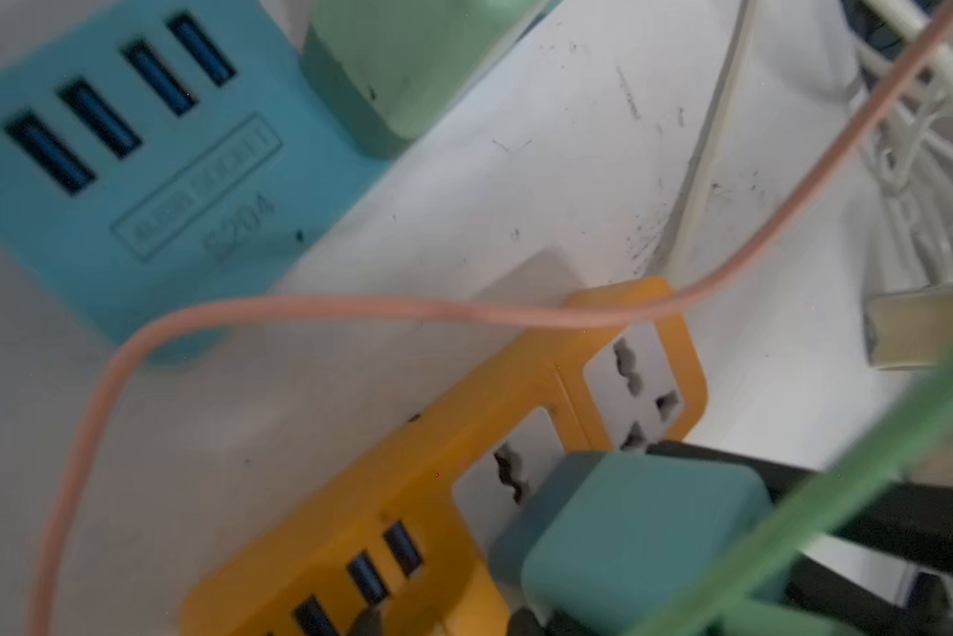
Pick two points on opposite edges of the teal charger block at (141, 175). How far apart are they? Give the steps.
True span: about 5.9 cm
Edge pixels: (9, 253), (305, 80)
Apparent span = sqrt((305 - 9)^2 + (253 - 80)^2) = 343 px
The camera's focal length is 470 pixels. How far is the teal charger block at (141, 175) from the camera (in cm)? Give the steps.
Depth = focal length * true span / apparent span = 470 * 5.9 / 343 = 8.1 cm
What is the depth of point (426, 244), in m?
0.143
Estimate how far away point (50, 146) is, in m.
0.076
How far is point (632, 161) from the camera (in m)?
0.192
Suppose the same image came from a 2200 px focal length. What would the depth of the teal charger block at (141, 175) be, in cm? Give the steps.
Depth = focal length * true span / apparent span = 2200 * 5.9 / 343 = 37.8 cm
